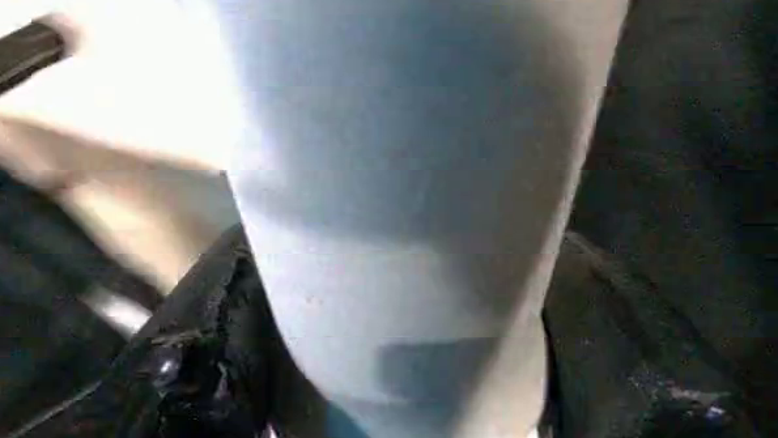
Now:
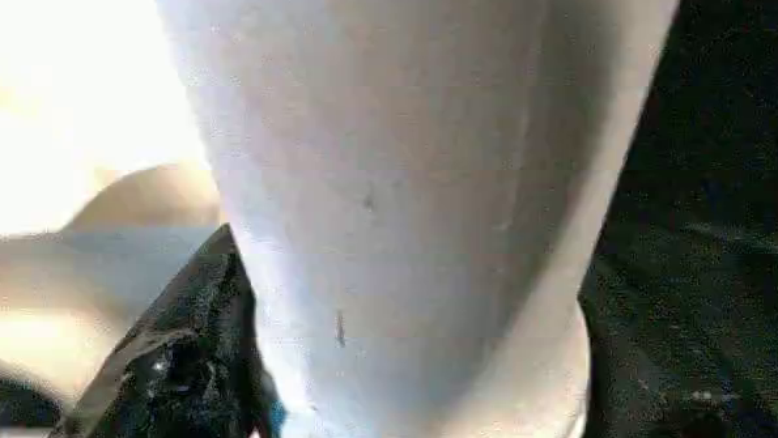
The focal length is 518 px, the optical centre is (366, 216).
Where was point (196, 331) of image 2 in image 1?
on the gripper
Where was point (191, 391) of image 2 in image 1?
on the gripper
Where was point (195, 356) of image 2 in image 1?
on the gripper
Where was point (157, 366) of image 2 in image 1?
on the gripper
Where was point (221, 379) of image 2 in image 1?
on the gripper
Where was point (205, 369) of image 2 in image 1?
on the gripper
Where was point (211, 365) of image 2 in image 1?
on the gripper
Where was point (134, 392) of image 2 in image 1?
on the gripper
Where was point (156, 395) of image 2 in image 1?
on the gripper
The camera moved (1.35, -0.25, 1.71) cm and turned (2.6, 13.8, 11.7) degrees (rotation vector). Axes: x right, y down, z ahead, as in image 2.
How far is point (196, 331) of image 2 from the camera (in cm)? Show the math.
Match in image 1: it moves with the camera, so can't triangulate
Depth by eye ≈ 7.0 cm
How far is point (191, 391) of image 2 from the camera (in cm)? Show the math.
Match in image 1: it moves with the camera, so can't triangulate
Depth by eye ≈ 6.7 cm
